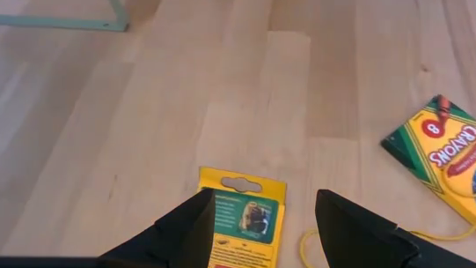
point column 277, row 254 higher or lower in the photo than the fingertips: Lower.
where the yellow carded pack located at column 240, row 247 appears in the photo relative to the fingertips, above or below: Below.
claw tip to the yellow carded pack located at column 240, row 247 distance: 11.0 cm.
